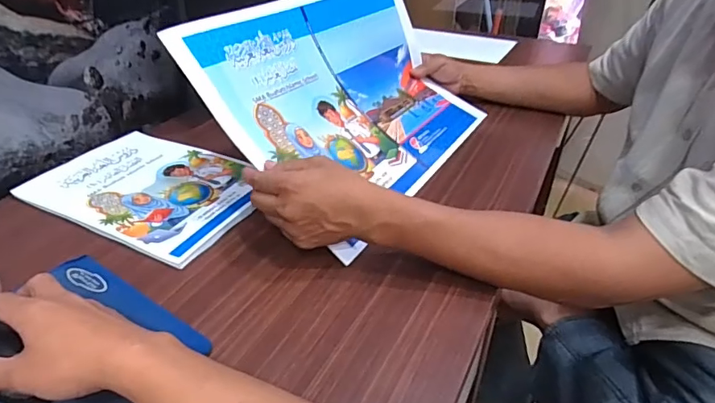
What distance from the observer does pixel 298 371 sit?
0.40 m

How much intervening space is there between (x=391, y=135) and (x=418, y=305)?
0.30m

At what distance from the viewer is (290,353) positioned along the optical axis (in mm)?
414

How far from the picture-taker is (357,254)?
0.52m

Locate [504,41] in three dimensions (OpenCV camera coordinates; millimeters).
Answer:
(382, -421, 1289)

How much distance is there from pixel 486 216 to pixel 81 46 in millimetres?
620

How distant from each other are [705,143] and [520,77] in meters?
0.36

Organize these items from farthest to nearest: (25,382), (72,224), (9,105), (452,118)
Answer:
(452,118), (9,105), (72,224), (25,382)

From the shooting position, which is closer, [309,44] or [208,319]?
[208,319]

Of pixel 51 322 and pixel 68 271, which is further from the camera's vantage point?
pixel 68 271

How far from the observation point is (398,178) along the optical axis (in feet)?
2.09

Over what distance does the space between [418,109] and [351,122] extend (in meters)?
0.17

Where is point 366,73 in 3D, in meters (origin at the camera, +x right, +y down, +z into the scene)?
(0.013, -0.200, 0.753)

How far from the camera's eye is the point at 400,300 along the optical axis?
472 mm

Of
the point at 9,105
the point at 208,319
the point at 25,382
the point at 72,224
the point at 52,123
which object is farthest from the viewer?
the point at 52,123

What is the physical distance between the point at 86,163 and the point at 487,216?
1.829 feet

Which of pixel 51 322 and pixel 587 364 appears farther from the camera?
pixel 587 364

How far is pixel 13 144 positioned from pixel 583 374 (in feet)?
2.67

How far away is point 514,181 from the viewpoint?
0.67 m

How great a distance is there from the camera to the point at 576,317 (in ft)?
2.48

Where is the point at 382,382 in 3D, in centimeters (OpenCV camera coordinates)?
(1.9, 14.5, 39.3)

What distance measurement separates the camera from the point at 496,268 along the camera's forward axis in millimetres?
467

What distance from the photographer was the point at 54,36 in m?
0.64
